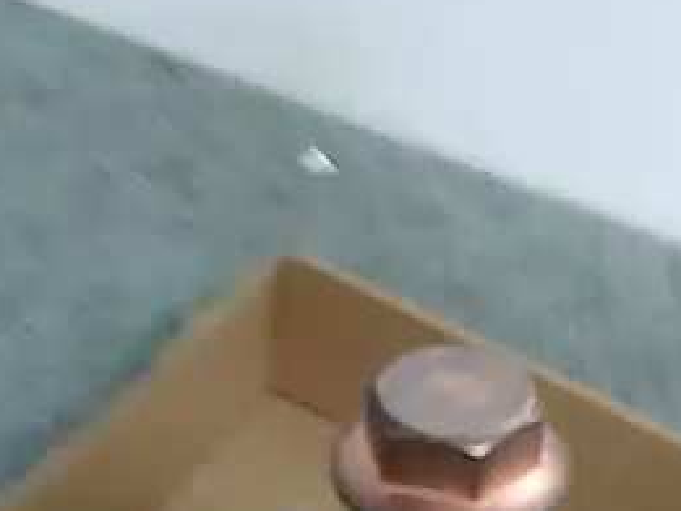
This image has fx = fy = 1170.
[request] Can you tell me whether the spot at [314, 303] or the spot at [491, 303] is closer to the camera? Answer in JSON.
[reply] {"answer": "spot at [314, 303]"}
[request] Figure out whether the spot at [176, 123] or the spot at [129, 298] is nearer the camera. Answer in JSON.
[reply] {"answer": "spot at [129, 298]"}
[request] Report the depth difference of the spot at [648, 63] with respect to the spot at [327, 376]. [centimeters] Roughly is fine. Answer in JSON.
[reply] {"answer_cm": 6}
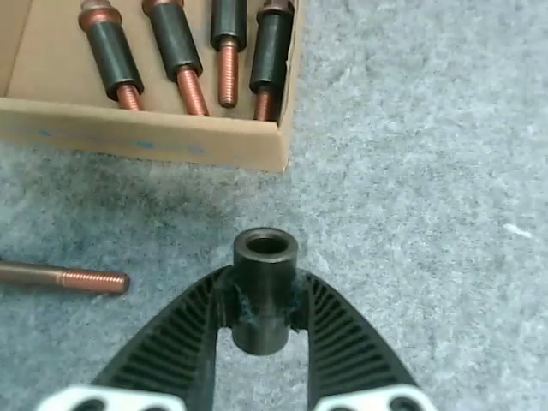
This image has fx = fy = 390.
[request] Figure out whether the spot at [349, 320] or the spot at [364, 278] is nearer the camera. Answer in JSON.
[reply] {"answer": "spot at [349, 320]"}
